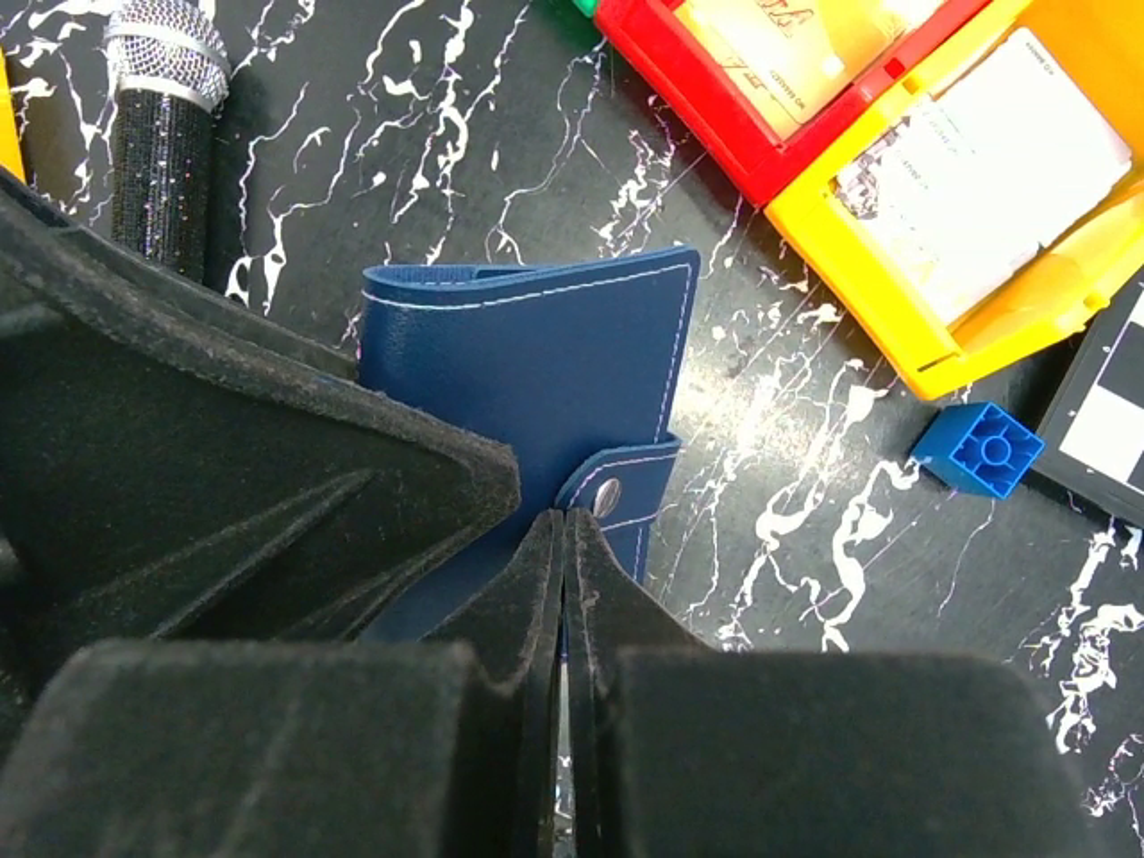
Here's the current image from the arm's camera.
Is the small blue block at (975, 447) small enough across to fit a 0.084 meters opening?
yes

